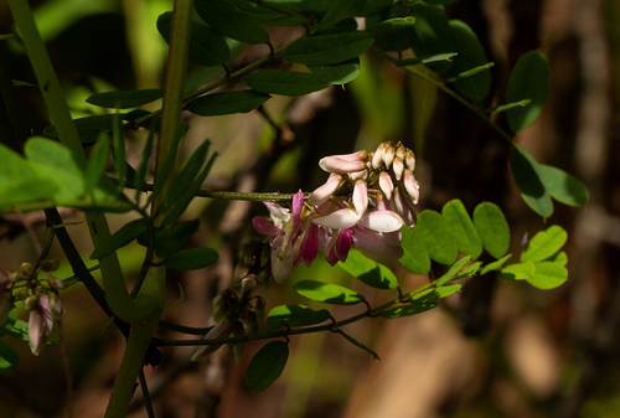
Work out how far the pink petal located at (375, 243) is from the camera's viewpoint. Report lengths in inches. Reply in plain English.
In camera coordinates, the pink petal located at (375, 243) has a depth of 6.0 inches.
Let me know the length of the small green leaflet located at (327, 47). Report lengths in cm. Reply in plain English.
At its longest, the small green leaflet located at (327, 47) measures roughly 2.3 centimetres.
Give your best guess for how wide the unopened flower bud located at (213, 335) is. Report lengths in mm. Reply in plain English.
Width-wise, the unopened flower bud located at (213, 335) comes in at 4 millimetres.
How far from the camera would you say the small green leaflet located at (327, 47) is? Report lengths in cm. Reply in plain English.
The small green leaflet located at (327, 47) lies at roughly 15.9 centimetres from the camera.
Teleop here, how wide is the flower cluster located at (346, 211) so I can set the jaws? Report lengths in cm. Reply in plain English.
In reality, the flower cluster located at (346, 211) is 2.6 centimetres wide.
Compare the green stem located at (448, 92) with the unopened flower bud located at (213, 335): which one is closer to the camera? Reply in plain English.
Of the green stem located at (448, 92) and the unopened flower bud located at (213, 335), nearest the camera position is the unopened flower bud.
